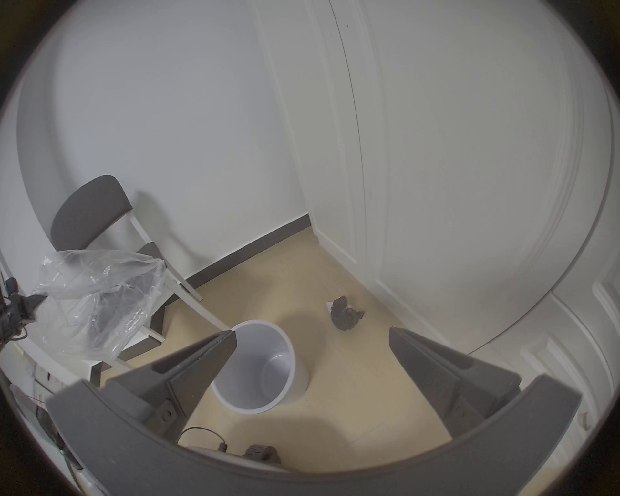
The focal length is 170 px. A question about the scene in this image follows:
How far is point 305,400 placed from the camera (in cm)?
41.2

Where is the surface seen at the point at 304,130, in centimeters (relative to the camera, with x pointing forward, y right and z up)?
(45.1, -1.8, 36.8)

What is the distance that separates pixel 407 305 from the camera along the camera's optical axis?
1.418 ft

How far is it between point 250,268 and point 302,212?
46.4 cm

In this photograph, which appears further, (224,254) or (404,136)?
(224,254)

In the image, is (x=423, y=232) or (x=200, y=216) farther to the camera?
(x=200, y=216)

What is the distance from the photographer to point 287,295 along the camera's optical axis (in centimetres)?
74.2

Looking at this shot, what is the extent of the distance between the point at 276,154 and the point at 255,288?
693 millimetres

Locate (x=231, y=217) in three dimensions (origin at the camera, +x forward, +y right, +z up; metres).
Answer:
(0.827, -0.421, 0.166)

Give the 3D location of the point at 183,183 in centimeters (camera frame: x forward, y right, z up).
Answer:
(62.3, -58.6, 30.3)

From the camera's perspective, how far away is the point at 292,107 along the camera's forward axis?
42.5 cm

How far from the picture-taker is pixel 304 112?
392 mm

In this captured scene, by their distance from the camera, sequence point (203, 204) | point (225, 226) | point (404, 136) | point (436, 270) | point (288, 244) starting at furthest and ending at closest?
point (288, 244)
point (225, 226)
point (203, 204)
point (436, 270)
point (404, 136)

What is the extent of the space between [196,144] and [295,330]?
2.939ft

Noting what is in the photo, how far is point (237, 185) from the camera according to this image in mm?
762

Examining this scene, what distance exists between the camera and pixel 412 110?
17.5 cm

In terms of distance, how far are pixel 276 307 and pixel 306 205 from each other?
1.604ft

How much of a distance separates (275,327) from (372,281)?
0.364m

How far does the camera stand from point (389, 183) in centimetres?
29.7

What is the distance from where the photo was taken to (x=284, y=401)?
28.7 cm

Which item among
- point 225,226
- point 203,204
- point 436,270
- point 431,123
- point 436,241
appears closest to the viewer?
point 431,123

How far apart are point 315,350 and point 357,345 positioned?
150 mm

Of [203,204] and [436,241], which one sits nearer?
[436,241]
